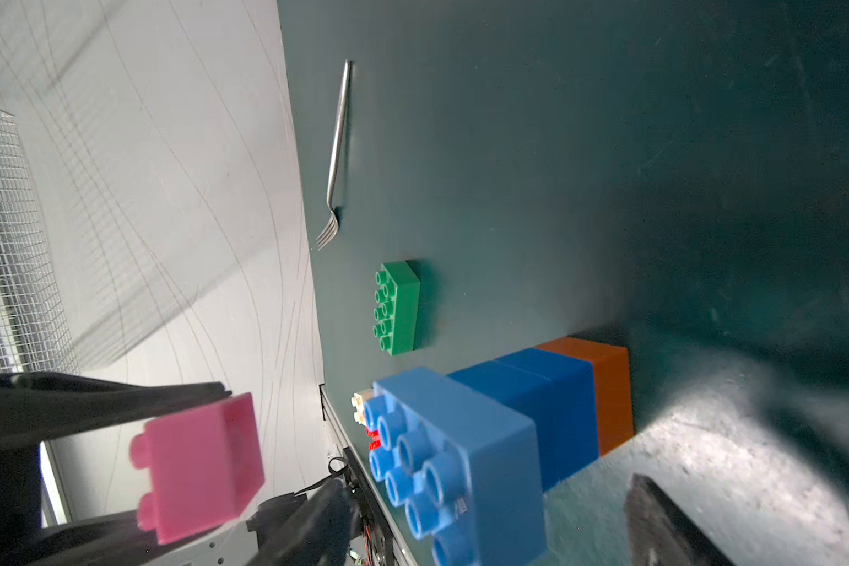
How far does the TCP still need to travel forward to reach the level of the green brick at (398, 279), in centimetres?

18.8 cm.

Is the tool tip left of the green brick at (398, 279)?

No.

I'd like the distance from the camera to the light blue brick at (456, 458). I need it in centimetres.

8.3 cm.

Lateral offset, tool tip to the light blue brick at (456, 458), in centimetres?

Left by 0.5 cm.

